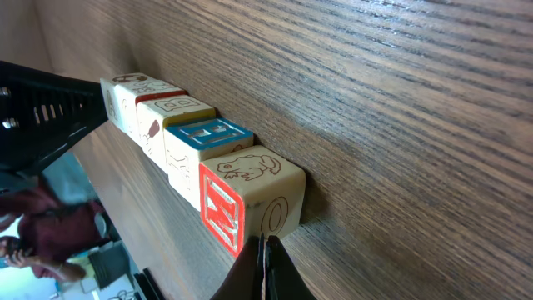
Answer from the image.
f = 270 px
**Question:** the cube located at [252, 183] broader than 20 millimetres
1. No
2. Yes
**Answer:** 2

